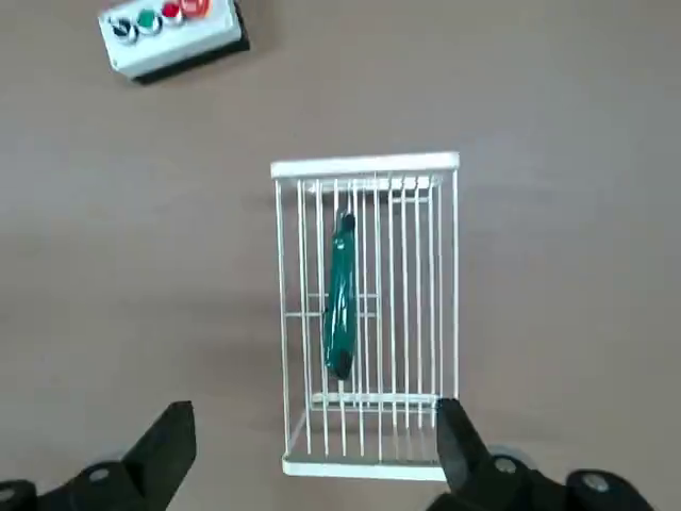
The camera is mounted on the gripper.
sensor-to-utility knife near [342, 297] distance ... 438 millimeters.
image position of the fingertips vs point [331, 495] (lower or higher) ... Higher.
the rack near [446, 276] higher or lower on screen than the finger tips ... Higher.
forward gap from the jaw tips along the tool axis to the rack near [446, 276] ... 400 millimeters.
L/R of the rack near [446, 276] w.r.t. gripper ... Right.
